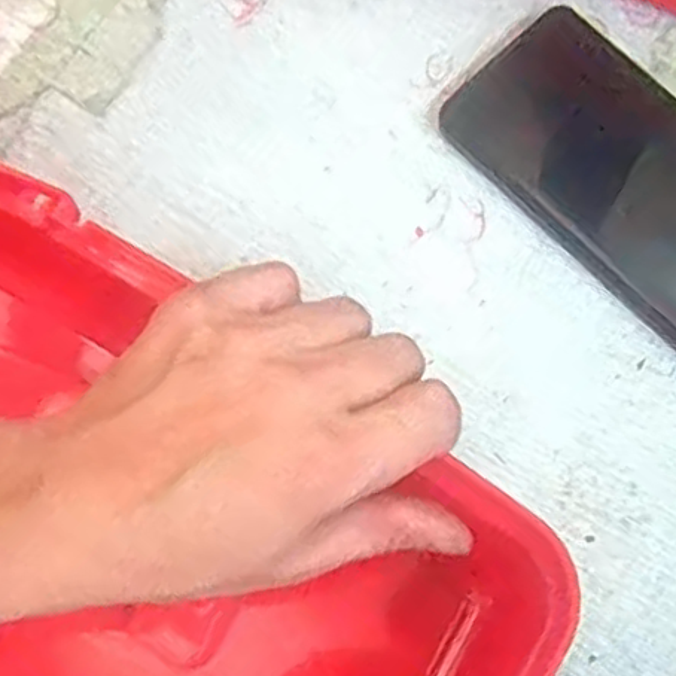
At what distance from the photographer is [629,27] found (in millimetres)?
385

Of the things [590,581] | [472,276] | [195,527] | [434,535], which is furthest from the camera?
[472,276]

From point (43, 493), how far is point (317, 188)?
0.182 meters

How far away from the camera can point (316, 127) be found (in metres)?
0.386

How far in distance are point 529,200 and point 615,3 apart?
0.322 ft

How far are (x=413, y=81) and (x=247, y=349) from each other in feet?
0.627

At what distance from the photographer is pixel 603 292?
0.354m

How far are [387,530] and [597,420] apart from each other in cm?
11.3

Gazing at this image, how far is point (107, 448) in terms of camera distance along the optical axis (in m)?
0.250

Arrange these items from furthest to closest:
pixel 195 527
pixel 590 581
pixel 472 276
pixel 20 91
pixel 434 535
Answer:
pixel 20 91, pixel 472 276, pixel 590 581, pixel 434 535, pixel 195 527

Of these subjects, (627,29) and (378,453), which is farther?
(627,29)

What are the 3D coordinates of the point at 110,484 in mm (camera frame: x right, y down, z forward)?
(-62, 41, 246)

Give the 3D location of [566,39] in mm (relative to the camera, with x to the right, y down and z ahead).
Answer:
(97, -126, 382)

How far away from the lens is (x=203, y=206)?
1.247 ft

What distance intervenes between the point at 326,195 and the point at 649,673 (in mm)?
227

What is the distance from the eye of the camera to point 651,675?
0.309m

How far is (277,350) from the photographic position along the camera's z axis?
247 mm

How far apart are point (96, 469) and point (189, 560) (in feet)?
0.119

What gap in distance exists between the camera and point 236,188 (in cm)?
38.2

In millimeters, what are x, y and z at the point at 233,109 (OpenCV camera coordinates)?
(-44, -96, 391)

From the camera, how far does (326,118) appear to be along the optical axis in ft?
1.270

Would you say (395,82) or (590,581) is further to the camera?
(395,82)

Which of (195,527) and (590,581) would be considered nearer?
(195,527)
